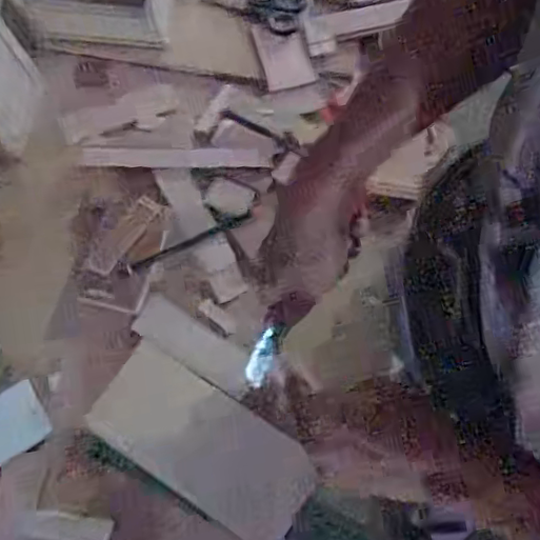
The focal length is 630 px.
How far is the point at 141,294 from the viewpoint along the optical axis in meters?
0.588

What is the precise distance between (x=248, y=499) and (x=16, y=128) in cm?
41.1

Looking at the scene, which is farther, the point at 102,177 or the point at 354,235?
the point at 102,177

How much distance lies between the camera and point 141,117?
0.638m

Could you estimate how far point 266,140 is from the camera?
0.609 m

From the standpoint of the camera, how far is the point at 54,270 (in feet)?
1.960

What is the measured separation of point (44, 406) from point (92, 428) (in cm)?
4.5

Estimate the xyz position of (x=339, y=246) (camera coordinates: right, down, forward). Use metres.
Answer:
(0.055, -0.018, 0.488)

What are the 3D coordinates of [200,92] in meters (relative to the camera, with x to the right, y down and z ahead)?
(-0.070, -0.181, 0.639)

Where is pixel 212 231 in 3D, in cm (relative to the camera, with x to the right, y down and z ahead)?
(-5.4, -3.7, 59.6)

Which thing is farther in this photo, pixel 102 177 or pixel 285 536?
pixel 102 177

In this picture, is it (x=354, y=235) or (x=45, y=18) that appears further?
(x=45, y=18)

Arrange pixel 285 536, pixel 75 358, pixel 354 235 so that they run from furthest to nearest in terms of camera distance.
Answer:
pixel 75 358, pixel 285 536, pixel 354 235

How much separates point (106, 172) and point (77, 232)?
0.211 feet

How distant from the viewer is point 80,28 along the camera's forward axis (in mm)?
640

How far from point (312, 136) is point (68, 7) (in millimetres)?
268

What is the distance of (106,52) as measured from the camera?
0.653m

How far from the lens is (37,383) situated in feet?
1.887

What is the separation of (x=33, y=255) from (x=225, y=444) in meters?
0.245

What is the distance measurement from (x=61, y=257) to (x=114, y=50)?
0.222 m

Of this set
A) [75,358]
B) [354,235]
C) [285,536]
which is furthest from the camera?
[75,358]

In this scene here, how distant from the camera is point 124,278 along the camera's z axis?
588 millimetres

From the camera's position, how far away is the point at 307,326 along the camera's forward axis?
1.637ft
